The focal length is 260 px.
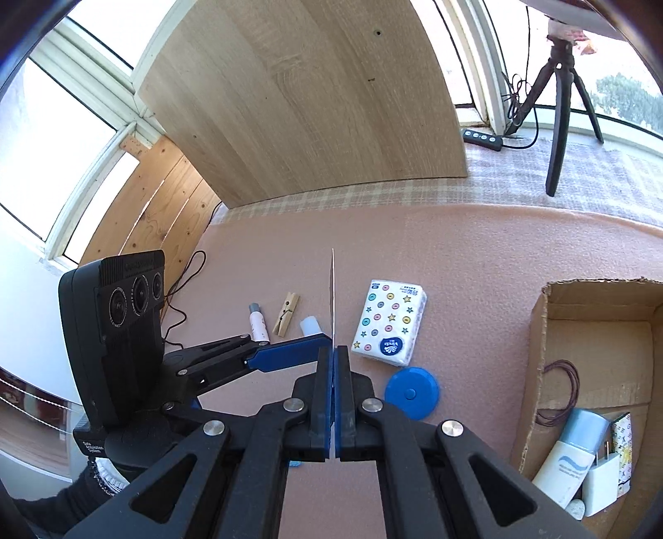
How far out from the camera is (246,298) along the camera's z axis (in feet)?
1.300

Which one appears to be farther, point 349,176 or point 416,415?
point 349,176

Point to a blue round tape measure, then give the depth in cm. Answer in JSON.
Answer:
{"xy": [412, 393], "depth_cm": 20.1}

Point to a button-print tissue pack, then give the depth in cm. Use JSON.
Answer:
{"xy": [390, 324], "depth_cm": 22.5}

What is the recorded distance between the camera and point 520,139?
251mm

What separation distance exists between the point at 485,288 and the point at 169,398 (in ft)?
0.869

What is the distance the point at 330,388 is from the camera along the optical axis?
95mm

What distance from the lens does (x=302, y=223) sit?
0.404 m

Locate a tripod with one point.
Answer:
(560, 104)

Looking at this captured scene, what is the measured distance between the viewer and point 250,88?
0.920 ft

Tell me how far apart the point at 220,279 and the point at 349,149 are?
1.098ft

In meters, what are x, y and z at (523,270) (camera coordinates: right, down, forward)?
(0.188, -0.017, 0.200)

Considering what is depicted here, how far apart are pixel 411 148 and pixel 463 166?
7.1 centimetres

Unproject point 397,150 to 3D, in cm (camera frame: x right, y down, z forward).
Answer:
(8.5, -18.1, 29.5)

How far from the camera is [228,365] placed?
0.157m

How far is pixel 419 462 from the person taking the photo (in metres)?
0.053

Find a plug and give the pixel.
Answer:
(601, 481)

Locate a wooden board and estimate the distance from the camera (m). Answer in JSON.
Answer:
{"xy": [311, 104], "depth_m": 0.280}

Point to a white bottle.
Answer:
(568, 464)

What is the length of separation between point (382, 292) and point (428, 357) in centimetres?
7.6

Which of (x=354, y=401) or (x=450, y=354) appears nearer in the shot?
(x=354, y=401)

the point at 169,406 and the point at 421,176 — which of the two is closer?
the point at 169,406

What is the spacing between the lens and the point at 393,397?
0.682 ft
